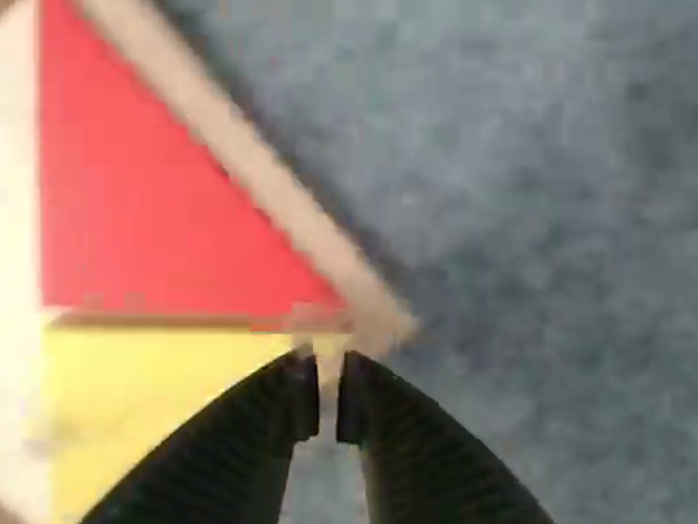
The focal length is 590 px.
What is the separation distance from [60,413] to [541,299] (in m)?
0.127

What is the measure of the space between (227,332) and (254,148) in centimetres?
4.6

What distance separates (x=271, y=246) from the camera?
146 mm

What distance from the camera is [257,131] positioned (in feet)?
0.462

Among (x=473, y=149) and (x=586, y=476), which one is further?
(x=586, y=476)

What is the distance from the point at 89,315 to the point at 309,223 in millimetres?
58

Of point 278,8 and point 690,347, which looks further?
point 690,347

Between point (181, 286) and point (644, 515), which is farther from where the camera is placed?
point (644, 515)

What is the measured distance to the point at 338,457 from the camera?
0.532ft

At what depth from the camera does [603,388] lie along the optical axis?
0.544 ft

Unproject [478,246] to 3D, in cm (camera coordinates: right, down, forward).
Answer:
(3.3, -0.4, 15.4)

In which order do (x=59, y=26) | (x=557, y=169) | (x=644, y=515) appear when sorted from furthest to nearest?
(x=644, y=515) > (x=557, y=169) > (x=59, y=26)

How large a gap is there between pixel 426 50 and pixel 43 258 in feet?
0.338

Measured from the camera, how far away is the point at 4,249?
0.140 metres

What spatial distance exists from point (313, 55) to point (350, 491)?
0.115m

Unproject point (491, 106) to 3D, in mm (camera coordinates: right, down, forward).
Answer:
(35, -38, 146)

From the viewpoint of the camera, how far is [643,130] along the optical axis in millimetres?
152

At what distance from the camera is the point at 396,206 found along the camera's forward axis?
14.9 cm

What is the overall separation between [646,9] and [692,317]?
0.082 metres

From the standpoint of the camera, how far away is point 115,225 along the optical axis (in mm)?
141

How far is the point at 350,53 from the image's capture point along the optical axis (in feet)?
0.459

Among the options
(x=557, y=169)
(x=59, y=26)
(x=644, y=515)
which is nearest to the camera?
(x=59, y=26)

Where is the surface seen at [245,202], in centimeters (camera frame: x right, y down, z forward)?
(-2.5, -1.4, 14.3)
